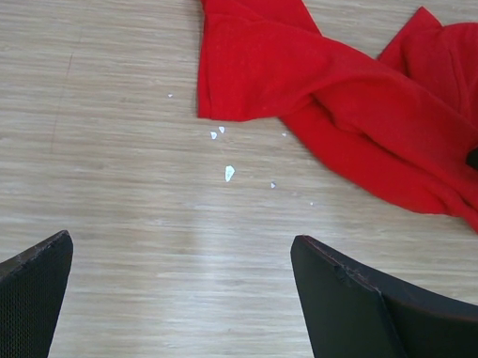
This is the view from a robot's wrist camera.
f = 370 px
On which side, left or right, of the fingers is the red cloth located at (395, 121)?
right

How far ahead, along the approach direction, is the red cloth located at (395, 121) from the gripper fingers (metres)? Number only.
0.201

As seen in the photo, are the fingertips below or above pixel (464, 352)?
above

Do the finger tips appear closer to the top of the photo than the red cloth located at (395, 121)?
no

